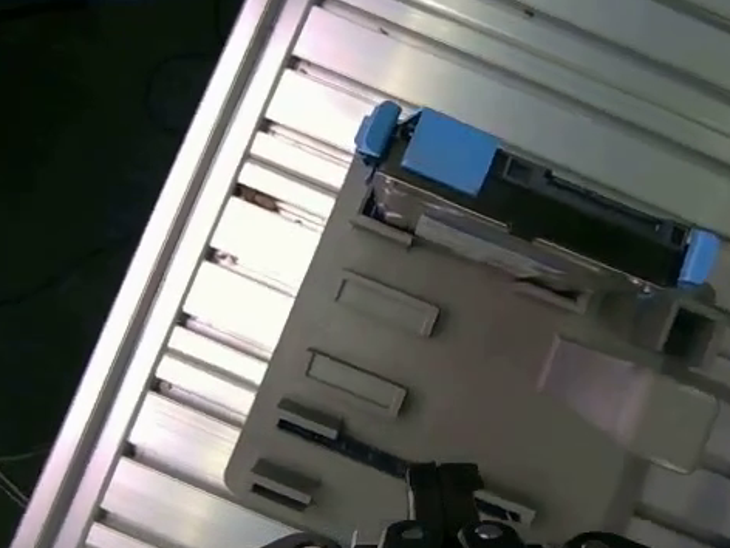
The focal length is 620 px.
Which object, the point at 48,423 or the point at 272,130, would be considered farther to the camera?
the point at 48,423

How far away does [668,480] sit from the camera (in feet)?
1.119

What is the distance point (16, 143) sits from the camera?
48.18 inches

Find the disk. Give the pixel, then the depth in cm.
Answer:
(528, 211), 19.2 cm

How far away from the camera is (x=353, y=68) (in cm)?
35.2

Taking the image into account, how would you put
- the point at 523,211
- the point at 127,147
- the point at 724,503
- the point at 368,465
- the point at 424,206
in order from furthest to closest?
the point at 127,147 → the point at 724,503 → the point at 368,465 → the point at 424,206 → the point at 523,211

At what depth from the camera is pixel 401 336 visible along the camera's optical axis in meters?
0.339

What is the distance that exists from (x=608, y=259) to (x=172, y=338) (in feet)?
0.826

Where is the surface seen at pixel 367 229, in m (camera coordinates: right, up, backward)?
(0.002, 0.024, -0.329)

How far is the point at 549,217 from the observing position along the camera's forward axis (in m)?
0.192

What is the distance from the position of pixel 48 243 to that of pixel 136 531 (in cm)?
101.7

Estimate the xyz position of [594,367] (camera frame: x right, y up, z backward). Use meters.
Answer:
(0.098, -0.040, -0.258)

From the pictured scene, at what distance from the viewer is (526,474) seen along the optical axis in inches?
13.25

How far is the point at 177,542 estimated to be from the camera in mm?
355

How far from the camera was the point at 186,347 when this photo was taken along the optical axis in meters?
0.356

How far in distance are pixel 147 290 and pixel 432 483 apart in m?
0.259

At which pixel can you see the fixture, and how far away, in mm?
[418, 370], 339 mm

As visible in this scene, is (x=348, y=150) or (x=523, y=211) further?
(x=348, y=150)

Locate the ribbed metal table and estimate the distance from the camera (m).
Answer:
(557,17), 0.347 m

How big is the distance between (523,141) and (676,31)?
111mm
